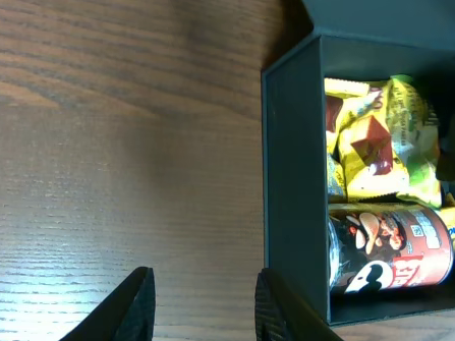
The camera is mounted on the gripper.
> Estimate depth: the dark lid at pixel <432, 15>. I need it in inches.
9.7
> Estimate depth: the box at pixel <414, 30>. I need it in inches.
9.1
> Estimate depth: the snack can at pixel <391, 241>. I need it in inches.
8.7
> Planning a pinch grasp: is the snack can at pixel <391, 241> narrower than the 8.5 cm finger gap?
yes
